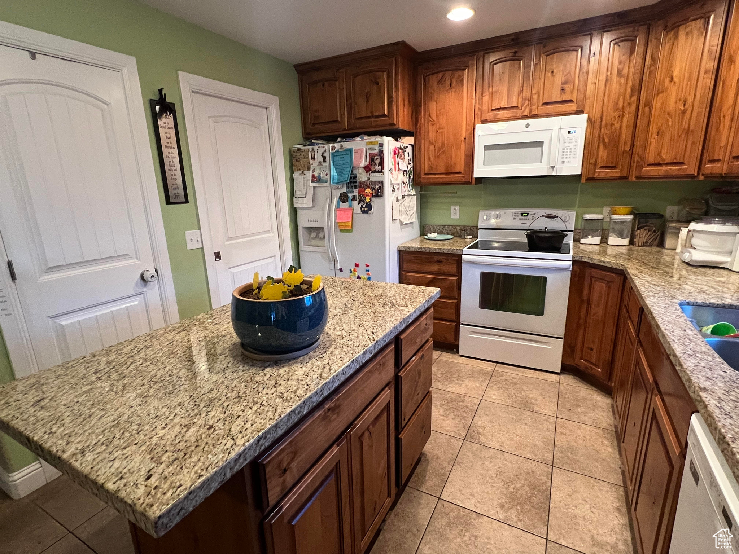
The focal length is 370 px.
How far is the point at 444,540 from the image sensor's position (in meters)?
1.48

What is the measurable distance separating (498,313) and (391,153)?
4.64ft

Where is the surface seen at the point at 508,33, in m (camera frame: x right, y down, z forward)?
(0.95, -1.67, 2.55)

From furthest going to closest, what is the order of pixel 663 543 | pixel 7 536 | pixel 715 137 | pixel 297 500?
pixel 715 137 → pixel 7 536 → pixel 663 543 → pixel 297 500

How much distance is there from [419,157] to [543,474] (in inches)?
93.5

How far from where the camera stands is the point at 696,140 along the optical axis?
7.11 ft

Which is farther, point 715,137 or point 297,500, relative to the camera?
point 715,137

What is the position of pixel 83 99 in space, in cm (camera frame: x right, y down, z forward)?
(-138, -86, 180)

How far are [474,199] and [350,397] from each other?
2582 mm

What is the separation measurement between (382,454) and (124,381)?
862 millimetres

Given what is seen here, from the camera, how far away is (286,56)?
2.81 m

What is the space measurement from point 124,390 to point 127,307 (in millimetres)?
1362

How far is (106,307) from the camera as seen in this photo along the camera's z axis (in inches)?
77.0

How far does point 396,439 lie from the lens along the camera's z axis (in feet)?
4.85

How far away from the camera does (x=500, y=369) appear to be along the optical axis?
277 centimetres

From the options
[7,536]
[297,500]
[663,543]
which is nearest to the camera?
[297,500]

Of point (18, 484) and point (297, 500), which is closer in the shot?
point (297, 500)

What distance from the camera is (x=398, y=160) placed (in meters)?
2.81

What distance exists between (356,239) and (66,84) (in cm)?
186

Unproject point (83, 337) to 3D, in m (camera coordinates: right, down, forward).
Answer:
(-1.44, 0.30, 1.87)

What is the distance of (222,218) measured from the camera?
2.53 meters

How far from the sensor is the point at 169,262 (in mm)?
2227

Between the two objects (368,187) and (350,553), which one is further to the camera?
(368,187)
